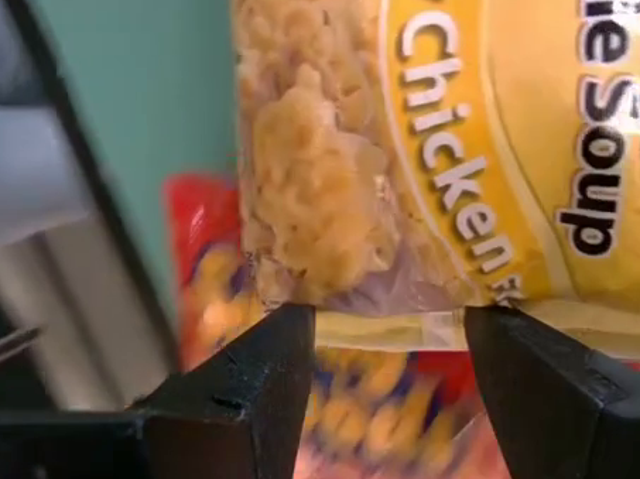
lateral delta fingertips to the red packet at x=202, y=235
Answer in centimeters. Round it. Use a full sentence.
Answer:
Centering the tool tip on the red packet at x=202, y=235 calls for a sideways translation of 6 centimeters left.
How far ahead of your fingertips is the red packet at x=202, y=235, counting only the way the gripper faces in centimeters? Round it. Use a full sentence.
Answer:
The fingertips would draw level with the red packet at x=202, y=235 after a forward move of 4 centimeters.
